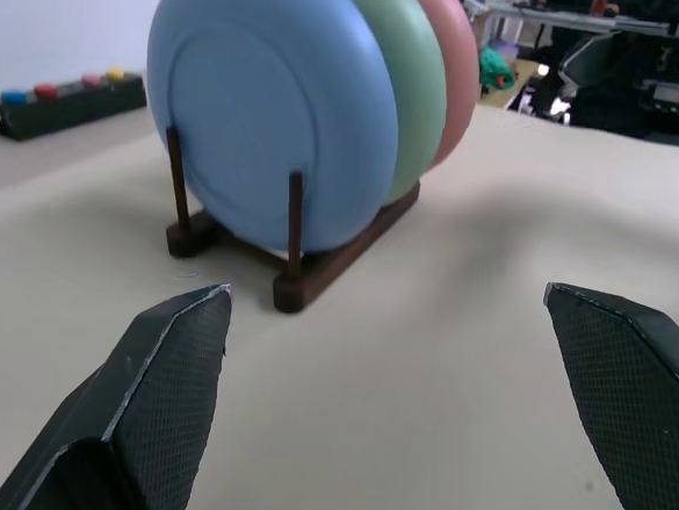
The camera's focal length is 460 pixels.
> In terms of distance from the camera, does point (122, 359) exceed point (476, 270)?
No.
> Find the distance between point (297, 156) and the camera.
Point (297, 156) sits about 0.260 m away.
> Taking 0.6 m as the threshold, is point (345, 176) beyond it from the camera?
No.
> What's the range from the camera to point (500, 245)?
0.384 m, roughly.
